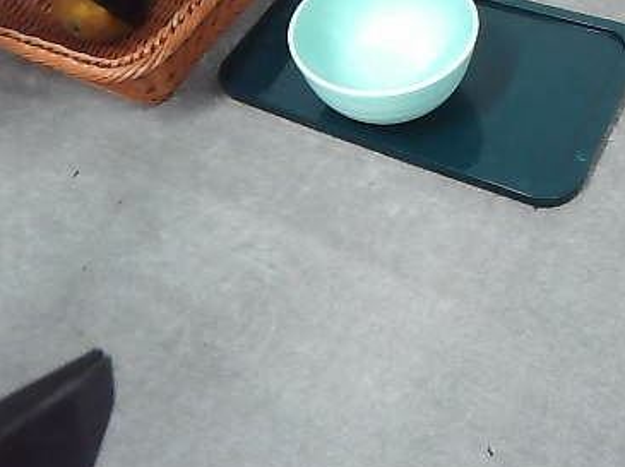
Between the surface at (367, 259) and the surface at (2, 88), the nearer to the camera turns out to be the surface at (367, 259).
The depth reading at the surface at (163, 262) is 0.479 meters.
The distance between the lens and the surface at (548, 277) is 0.427 meters.
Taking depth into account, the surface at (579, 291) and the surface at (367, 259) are 0.123 meters apart.
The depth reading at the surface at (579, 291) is 0.419 meters.
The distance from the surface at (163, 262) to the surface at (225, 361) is 0.080 meters.
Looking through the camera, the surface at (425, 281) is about 0.440 meters away.
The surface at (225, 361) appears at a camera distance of 0.436 meters.
